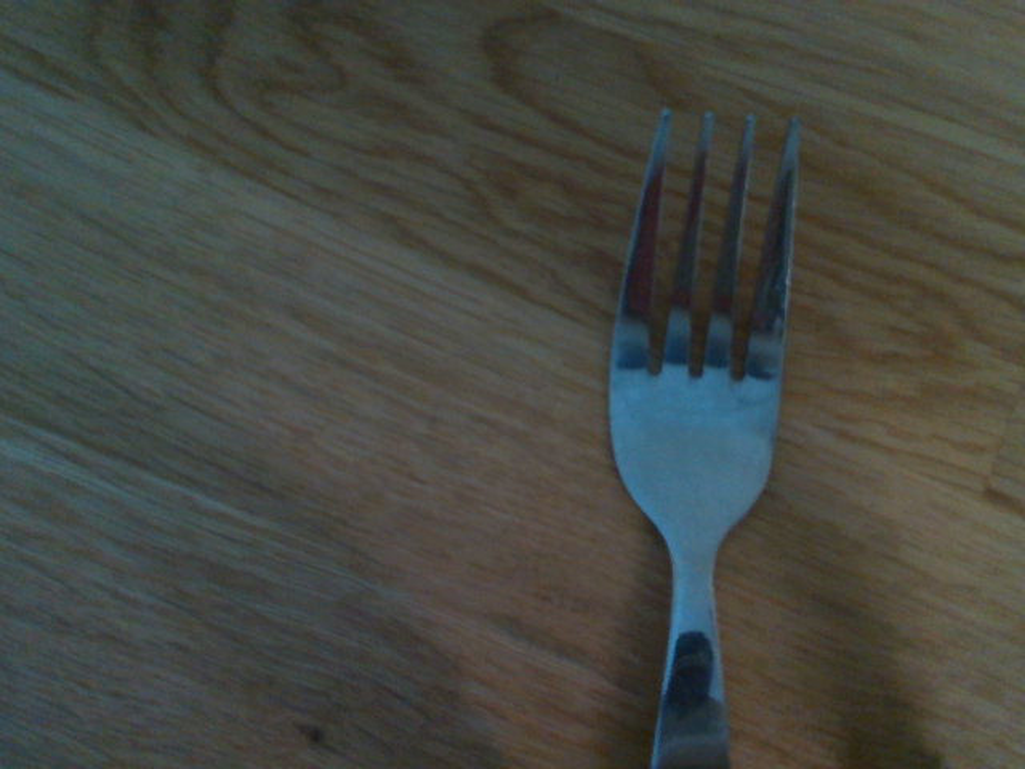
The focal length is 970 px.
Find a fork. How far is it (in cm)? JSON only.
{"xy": [692, 425], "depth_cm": 15.8}
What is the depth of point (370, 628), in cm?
15.4
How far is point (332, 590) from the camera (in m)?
0.16
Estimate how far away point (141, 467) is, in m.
0.16
